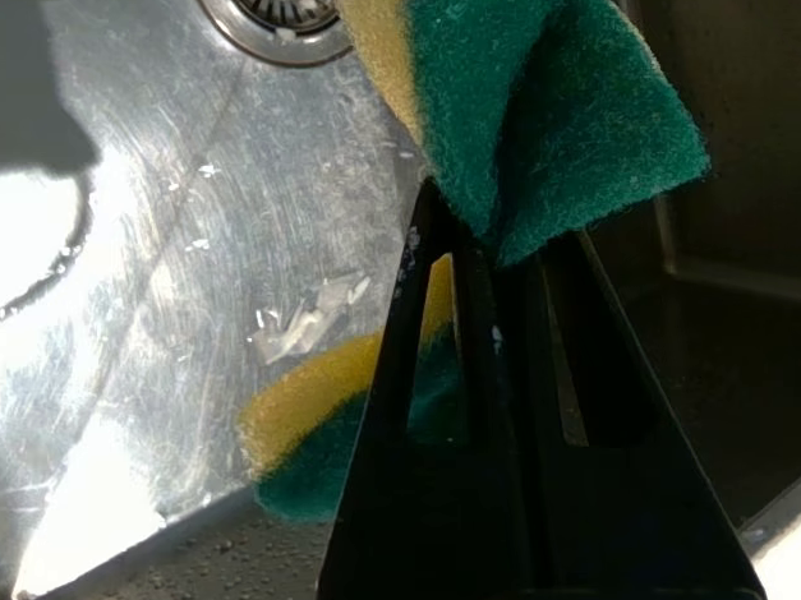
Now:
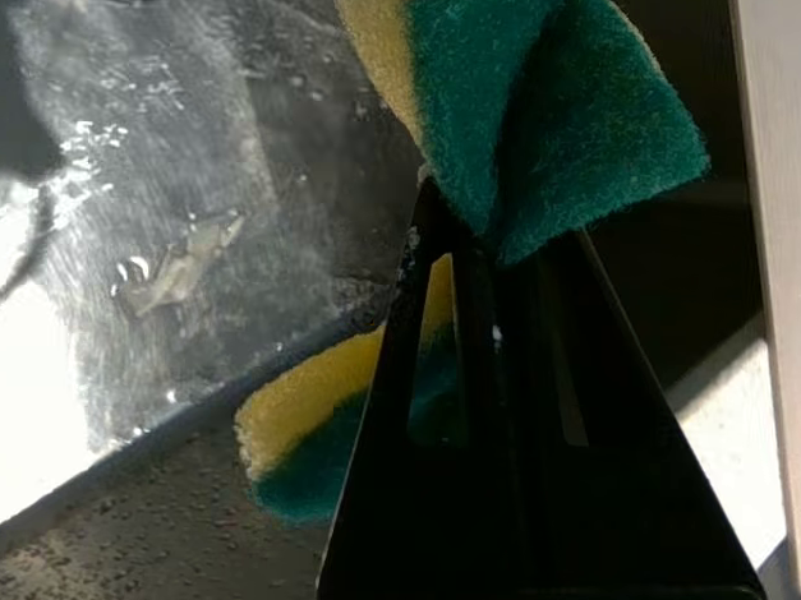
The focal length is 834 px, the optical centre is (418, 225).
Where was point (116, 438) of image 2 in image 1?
[235, 480]
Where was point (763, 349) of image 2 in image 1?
out of view
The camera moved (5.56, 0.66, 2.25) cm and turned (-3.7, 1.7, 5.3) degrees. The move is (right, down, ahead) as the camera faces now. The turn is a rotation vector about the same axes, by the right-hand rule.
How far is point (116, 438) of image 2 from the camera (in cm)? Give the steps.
Same point in image 1: (235, 480)
Lens distortion: small
Corrected for the turn = (235, 480) rotated by (3.7, -1.7, -5.3) degrees = (234, 440)
Parallax in x = 234 - 116 = 118 px
Pixels from centre = 234 - 418 = -184 px
Depth = (focal length · move right - pixels from centre · move ahead) / parallax = (834 · 5.56 - (-184) · 2.25) / 118 = (4637.04 - (-414)) / 118 = 5051.04 / 118 = 42.8 cm
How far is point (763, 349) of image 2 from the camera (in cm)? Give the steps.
Same point in image 1: out of view, so can't triangulate
Depth ≈ 36.8 cm
